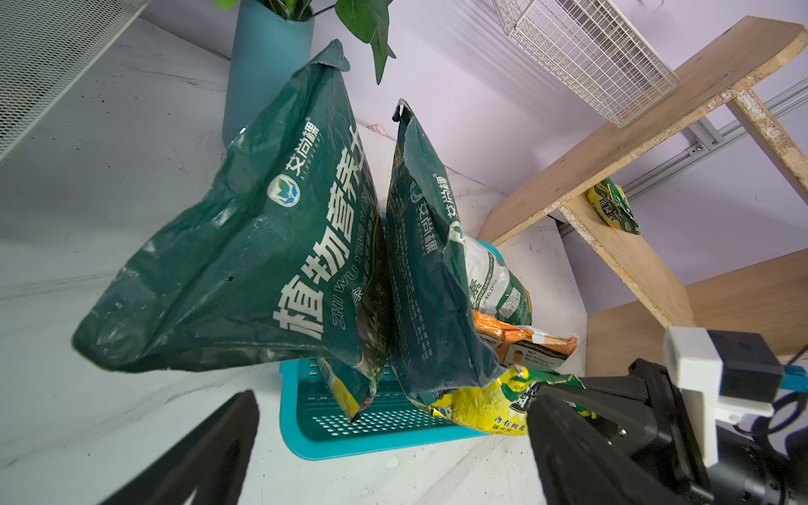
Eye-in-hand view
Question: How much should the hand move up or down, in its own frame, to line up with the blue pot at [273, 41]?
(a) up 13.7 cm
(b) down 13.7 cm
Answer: a

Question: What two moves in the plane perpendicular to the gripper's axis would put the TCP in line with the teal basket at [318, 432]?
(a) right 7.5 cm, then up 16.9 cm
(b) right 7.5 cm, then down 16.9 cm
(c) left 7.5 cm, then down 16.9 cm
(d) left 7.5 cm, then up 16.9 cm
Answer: c

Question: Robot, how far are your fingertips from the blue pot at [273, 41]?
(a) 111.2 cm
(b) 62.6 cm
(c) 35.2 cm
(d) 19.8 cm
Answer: c

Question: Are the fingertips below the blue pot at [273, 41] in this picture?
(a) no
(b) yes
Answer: b

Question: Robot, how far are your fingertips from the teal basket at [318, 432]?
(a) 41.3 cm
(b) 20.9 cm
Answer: b

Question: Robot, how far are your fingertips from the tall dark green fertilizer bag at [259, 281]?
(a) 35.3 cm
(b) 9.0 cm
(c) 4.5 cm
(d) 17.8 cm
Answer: b

